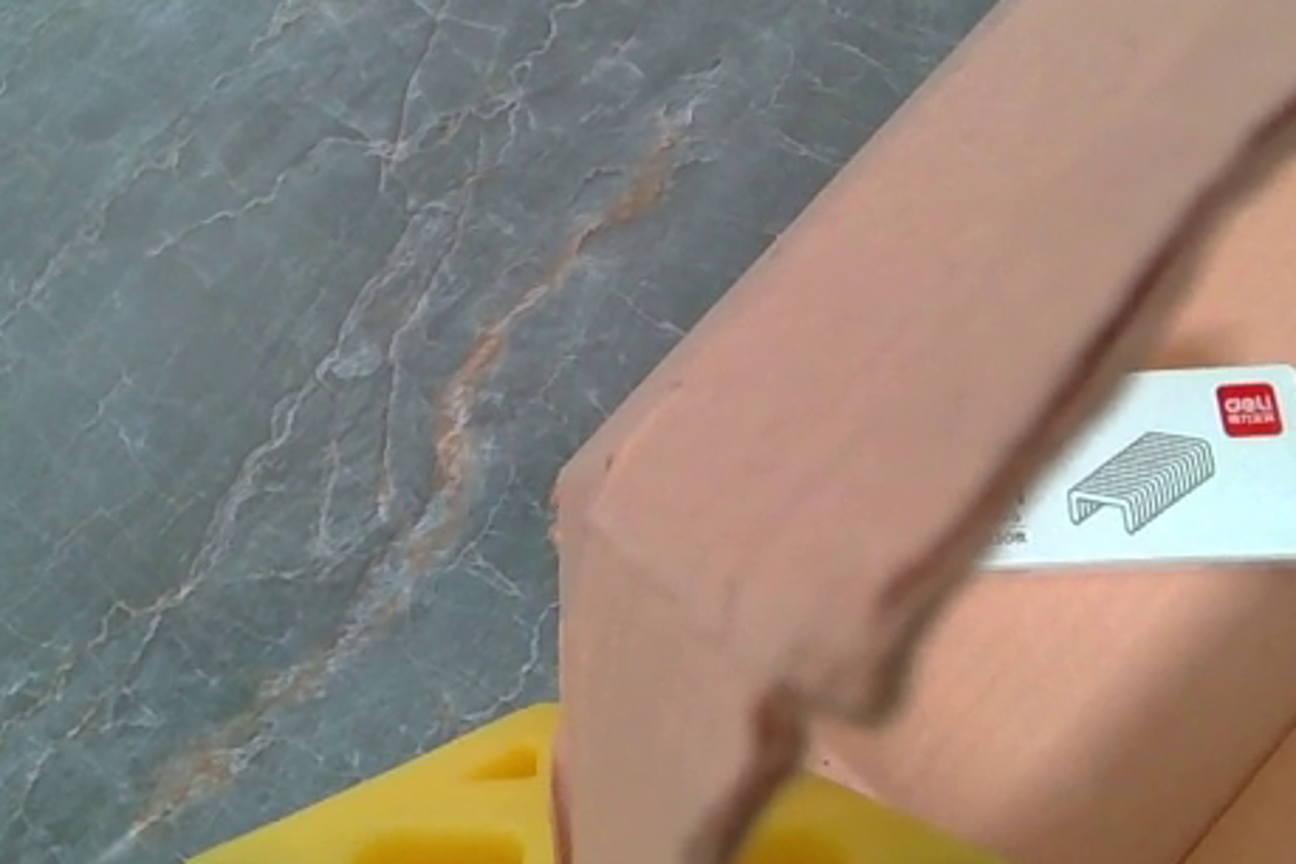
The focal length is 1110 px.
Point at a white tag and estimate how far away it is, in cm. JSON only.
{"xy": [1195, 472], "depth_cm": 17.2}
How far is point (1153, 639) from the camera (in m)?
0.18
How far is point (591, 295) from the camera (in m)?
0.22
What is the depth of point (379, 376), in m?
0.22
